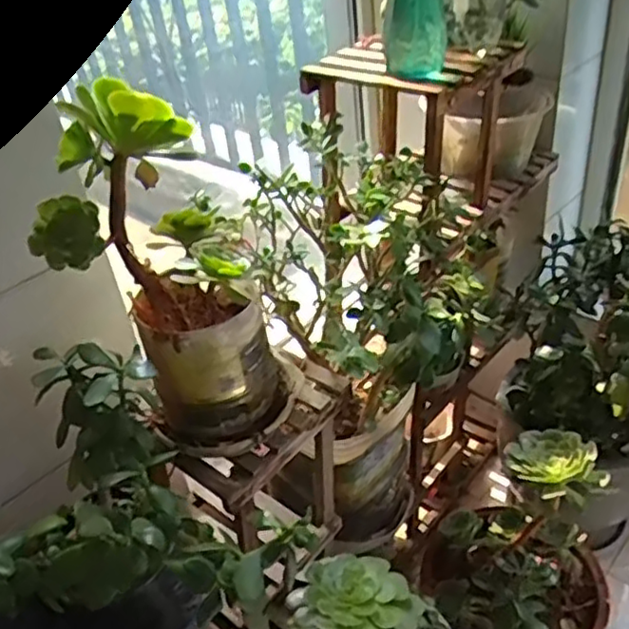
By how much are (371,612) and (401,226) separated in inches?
20.60

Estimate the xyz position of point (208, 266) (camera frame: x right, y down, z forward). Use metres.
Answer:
(-0.115, -0.052, 0.719)

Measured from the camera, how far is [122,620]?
0.833m

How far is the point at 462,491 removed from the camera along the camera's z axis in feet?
5.258

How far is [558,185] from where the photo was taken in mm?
1635

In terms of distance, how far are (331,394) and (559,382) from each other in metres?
0.460

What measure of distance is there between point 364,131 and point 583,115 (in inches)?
18.74

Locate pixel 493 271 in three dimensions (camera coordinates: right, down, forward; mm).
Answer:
(362, -87, 1341)

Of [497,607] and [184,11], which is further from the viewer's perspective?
[184,11]

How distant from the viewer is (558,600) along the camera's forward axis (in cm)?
113.4

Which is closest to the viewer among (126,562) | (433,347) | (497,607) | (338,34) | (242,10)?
(126,562)

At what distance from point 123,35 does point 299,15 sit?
2.670 ft

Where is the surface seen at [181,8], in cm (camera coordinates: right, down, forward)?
(-39.9, -92.3, 199.9)

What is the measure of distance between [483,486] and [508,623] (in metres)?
0.505

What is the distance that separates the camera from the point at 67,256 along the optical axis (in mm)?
558

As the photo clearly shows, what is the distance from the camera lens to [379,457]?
3.825 ft

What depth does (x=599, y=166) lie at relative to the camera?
1474mm

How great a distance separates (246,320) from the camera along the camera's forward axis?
79.0cm

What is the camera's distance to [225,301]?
0.786 m

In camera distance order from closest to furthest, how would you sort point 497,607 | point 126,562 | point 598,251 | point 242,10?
1. point 126,562
2. point 497,607
3. point 598,251
4. point 242,10

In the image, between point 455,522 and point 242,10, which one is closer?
point 455,522

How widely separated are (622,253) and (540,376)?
9.90 inches
